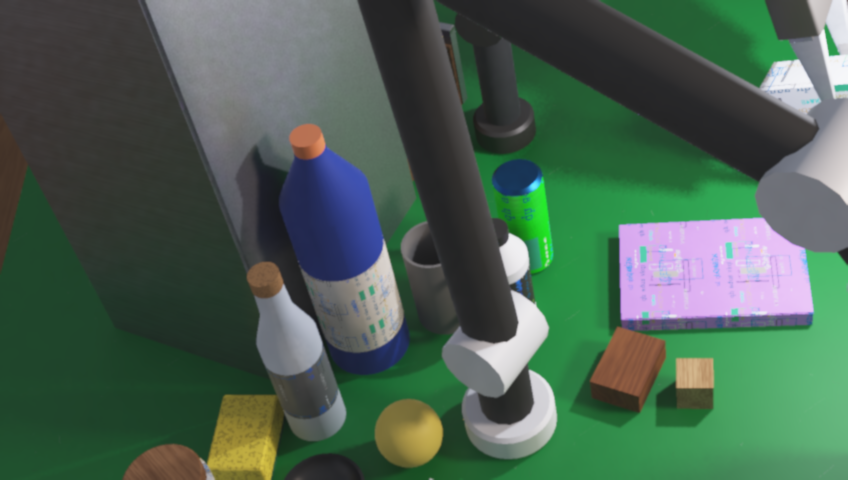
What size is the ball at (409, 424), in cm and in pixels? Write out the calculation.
True size ~ 6.6 cm
Edges: (409, 399), (409, 467)
Size in pixels = 467 - 399 = 68 px
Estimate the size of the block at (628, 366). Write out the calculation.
True size ~ 8.0 cm
Edges: (612, 403), (644, 334)
Size in pixels = sqrt((644 - 612)**2 + (403 - 334)**2) = 76 px
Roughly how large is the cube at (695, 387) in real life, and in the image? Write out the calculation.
True size ~ 4.8 cm
Edges: (695, 359), (695, 408)
Size in pixels = 408 - 359 = 49 px
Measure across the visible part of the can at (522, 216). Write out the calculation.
True size ~ 4.9 cm
Edges: (502, 219), (547, 213)
Size in pixels = sqrt((547 - 502)**2 + (219 - 213)**2) = 45 px
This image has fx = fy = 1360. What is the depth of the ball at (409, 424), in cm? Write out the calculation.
Depth = focal length * true size / size in pixels = 1360 * 6.6 / 68 = 132.0 cm
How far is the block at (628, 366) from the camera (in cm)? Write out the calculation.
Depth = focal length * true size / size in pixels = 1360 * 8.0 / 76 = 143.2 cm
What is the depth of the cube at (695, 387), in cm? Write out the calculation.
Depth = focal length * true size / size in pixels = 1360 * 4.8 / 49 = 133.2 cm
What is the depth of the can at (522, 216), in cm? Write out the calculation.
Depth = focal length * true size / size in pixels = 1360 * 4.9 / 45 = 148.1 cm
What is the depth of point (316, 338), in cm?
130.2
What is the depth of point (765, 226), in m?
1.458
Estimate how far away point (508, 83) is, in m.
1.561
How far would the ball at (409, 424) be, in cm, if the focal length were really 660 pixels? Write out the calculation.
Depth = focal length * true size / size in pixels = 660 * 6.6 / 68 = 64.1 cm
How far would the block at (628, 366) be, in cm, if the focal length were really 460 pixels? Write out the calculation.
Depth = focal length * true size / size in pixels = 460 * 8.0 / 76 = 48.4 cm
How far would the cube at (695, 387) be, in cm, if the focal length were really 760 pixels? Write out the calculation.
Depth = focal length * true size / size in pixels = 760 * 4.8 / 49 = 74.4 cm
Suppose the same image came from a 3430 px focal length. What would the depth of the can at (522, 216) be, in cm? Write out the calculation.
Depth = focal length * true size / size in pixels = 3430 * 4.9 / 45 = 373.5 cm
